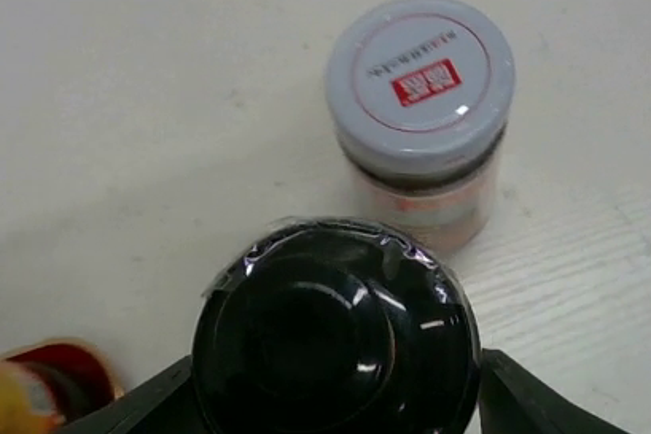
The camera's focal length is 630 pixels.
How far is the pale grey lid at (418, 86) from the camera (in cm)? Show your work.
Real size ~ 6.0 cm
Edges: (327, 86), (513, 86)
Size in the image = 513 - 327 = 186 px
Depth = focal length * real size / size in the image = 630 * 6.0 / 186 = 20.3 cm
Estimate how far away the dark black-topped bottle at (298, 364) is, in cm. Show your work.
Real size ~ 5.8 cm
Edges: (193, 364), (478, 364)
Size in the image = 478 - 193 = 285 px
Depth = focal length * real size / size in the image = 630 * 5.8 / 285 = 12.8 cm
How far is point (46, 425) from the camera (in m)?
0.228
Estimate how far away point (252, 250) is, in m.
0.131
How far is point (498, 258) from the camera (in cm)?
27.9
